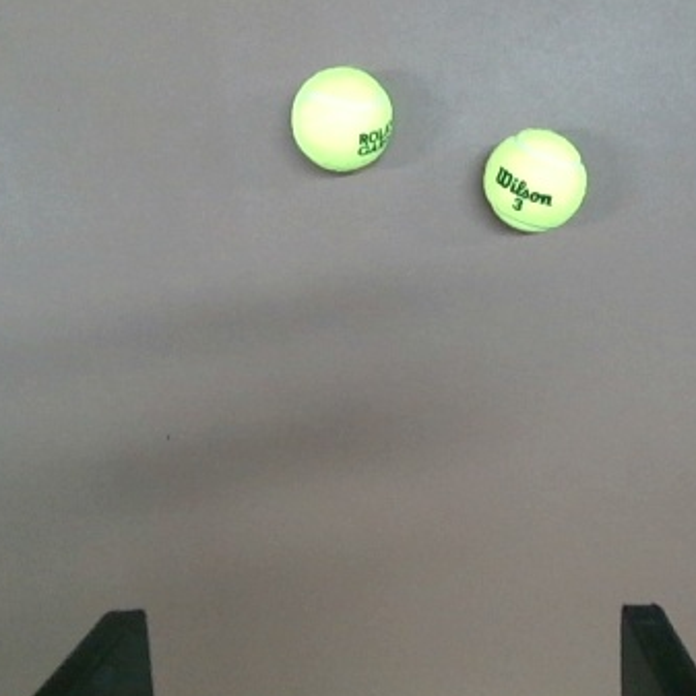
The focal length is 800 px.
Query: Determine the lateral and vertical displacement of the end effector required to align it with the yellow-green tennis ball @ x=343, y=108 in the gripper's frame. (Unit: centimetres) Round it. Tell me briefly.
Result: Shift 5 centimetres left and 16 centimetres up.
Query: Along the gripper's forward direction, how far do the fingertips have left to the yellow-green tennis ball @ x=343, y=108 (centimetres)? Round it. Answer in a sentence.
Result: For the fingertips to be even with the yellow-green tennis ball @ x=343, y=108, the arm must advance 36 centimetres.
